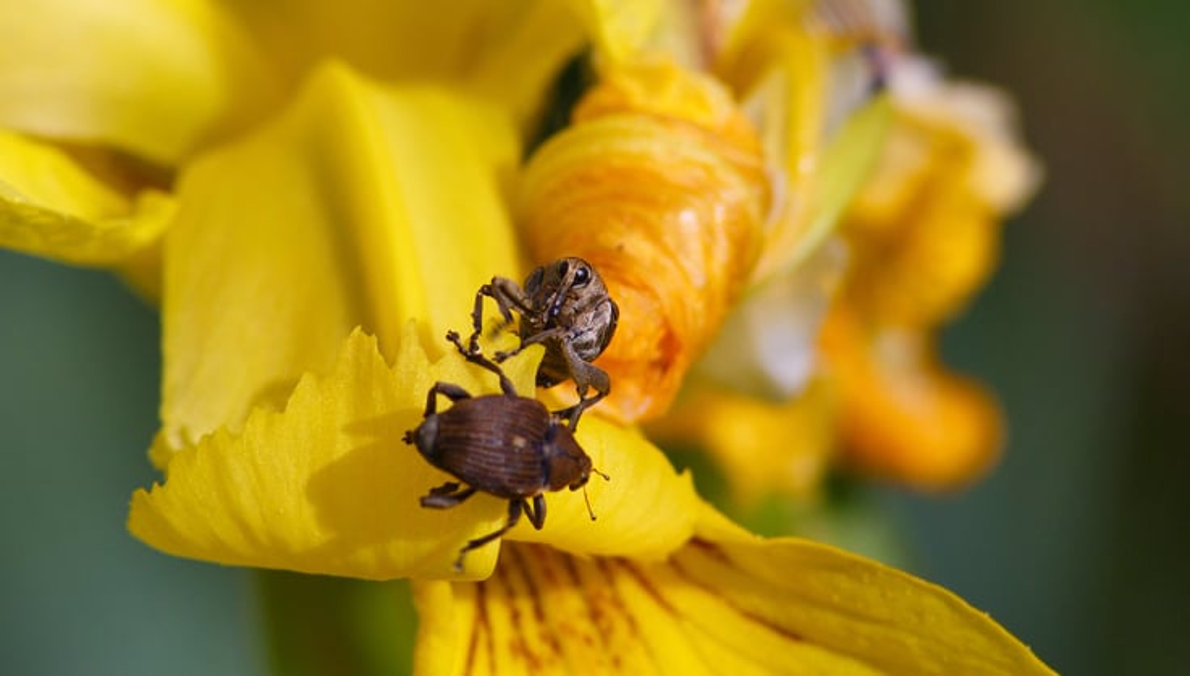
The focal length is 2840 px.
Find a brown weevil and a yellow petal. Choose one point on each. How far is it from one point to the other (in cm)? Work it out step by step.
Brown weevil: at (498, 450), depth: about 6.5 cm
Yellow petal: at (382, 479), depth: about 6.7 cm
Difference in the image plane: about 0.3 cm
Depth difference = 6.7 - 6.5 = 0.2 cm
Total distance = sqrt(difference in the image plane^2 + depth difference^2) = sqrt(0.3^2 + 0.2^2) = 0.4 cm
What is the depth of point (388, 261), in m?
0.074
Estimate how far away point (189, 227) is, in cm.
7.8
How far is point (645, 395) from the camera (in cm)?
7.2
